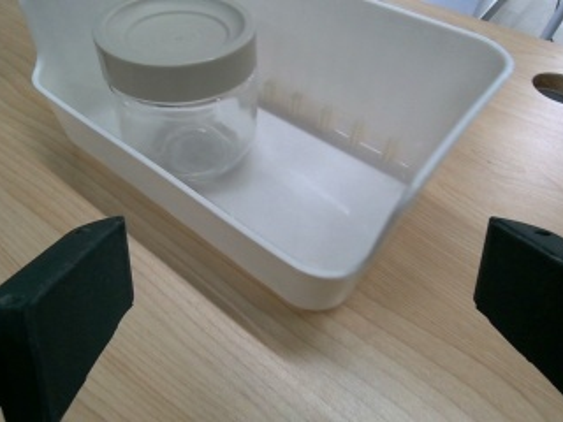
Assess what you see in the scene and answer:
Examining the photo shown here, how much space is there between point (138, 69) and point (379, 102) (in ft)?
0.471

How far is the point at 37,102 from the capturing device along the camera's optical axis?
0.929ft

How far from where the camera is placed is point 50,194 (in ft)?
0.747

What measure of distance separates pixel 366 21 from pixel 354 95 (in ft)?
0.144

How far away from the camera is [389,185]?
0.246 metres

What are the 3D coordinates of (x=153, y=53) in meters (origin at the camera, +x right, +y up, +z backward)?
(-0.059, 0.072, -0.173)

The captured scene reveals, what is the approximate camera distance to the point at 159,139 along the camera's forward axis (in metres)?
0.197

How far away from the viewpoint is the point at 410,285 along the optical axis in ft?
0.669

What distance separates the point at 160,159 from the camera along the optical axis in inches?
8.26

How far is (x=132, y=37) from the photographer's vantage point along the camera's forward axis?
0.182 metres

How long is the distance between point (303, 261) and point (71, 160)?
6.54 inches

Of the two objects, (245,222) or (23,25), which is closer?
(245,222)

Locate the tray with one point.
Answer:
(460, 106)

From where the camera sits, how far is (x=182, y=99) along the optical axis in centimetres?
17.2

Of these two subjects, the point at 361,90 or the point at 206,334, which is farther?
the point at 361,90

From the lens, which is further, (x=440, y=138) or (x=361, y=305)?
(x=440, y=138)

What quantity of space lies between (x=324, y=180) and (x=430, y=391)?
0.130 m

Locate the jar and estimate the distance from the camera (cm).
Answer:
(176,83), 16.6 cm

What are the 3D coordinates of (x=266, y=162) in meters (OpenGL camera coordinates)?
(-0.010, 0.032, -0.251)
